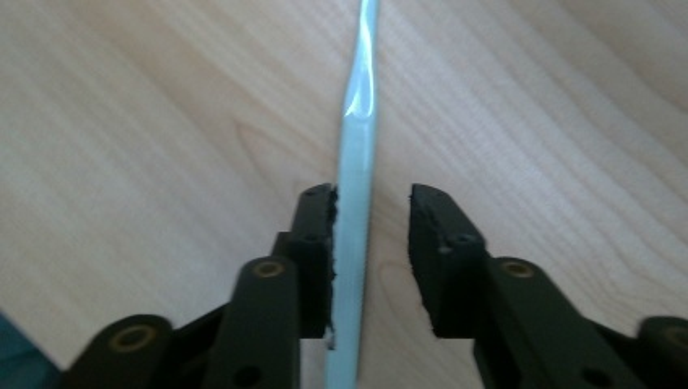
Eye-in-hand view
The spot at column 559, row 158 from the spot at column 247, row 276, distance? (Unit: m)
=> That's roughly 0.114 m.
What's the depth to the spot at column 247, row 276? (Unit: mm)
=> Somewhere near 69 mm.
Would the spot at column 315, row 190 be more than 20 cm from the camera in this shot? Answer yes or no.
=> no
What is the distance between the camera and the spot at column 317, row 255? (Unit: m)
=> That's 0.075 m.
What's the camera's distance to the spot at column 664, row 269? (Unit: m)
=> That's 0.125 m.
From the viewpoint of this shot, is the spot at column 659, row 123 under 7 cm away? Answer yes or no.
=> no
